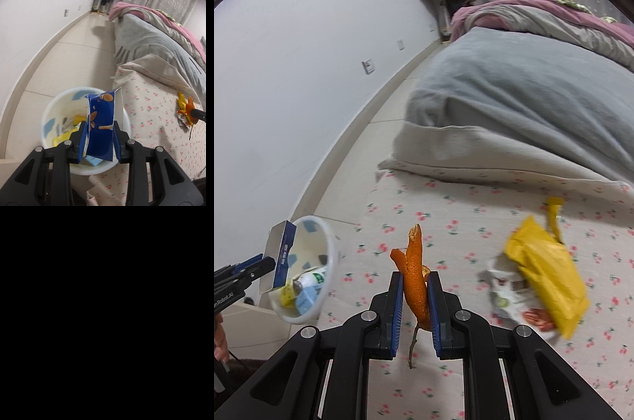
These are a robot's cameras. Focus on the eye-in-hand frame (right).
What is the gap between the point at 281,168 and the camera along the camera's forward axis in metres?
0.577

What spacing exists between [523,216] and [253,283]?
0.814 meters

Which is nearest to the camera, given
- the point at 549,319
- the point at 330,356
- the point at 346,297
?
the point at 330,356

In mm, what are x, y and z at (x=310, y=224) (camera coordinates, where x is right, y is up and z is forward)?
(-201, -23, 314)

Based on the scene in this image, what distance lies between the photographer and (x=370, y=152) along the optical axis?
840mm

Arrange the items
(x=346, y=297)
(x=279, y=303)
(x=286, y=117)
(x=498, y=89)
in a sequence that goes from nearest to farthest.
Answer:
1. (x=498, y=89)
2. (x=346, y=297)
3. (x=279, y=303)
4. (x=286, y=117)

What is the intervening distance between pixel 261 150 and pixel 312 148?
0.779 feet

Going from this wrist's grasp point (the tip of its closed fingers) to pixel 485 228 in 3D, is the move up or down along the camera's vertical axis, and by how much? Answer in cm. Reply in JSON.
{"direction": "up", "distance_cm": 2.7}

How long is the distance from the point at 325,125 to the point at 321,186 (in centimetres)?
27.0

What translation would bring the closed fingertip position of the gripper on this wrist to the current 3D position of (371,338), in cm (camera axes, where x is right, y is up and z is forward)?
(-1.6, -0.2, -6.2)

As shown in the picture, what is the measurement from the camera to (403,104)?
1.016m

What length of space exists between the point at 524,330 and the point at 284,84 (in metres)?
0.866

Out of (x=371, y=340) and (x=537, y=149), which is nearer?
(x=371, y=340)

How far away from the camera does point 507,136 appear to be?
0.186m

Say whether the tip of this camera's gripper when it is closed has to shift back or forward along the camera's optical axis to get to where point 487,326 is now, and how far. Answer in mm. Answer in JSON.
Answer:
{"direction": "back", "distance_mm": 59}

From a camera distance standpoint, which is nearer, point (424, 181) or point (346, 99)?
point (424, 181)

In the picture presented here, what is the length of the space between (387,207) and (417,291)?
169mm

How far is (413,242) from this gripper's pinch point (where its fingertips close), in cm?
2.7

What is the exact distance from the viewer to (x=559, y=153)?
0.569ft

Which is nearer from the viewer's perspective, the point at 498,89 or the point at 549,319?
the point at 549,319

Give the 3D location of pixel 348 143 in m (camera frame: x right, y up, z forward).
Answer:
(-0.360, 0.328, 0.881)

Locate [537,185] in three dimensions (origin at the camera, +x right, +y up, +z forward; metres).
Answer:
(0.139, 0.032, 0.215)

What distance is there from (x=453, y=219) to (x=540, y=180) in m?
0.114

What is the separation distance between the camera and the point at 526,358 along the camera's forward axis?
4.7 centimetres

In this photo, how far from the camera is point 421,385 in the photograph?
14.4 centimetres

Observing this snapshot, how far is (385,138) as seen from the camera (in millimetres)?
869

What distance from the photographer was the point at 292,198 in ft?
2.116
